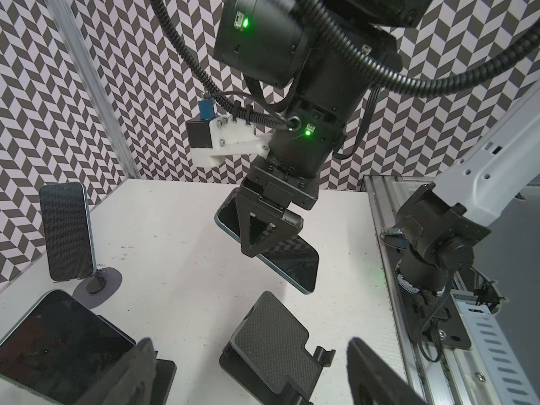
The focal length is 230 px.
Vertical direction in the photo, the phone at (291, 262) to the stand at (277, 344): down.
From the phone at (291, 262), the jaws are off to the left as seen in the photo.
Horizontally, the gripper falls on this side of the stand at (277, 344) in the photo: left
